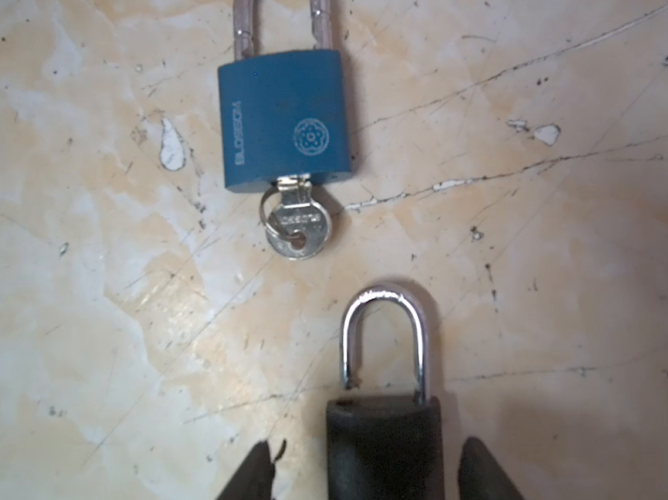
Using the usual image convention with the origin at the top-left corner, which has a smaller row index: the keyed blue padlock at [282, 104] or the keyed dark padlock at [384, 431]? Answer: The keyed blue padlock
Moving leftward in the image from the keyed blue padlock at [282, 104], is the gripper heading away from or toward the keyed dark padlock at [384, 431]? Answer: Away from
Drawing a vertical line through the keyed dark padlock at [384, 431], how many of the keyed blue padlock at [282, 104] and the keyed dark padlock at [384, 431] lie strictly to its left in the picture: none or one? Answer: One
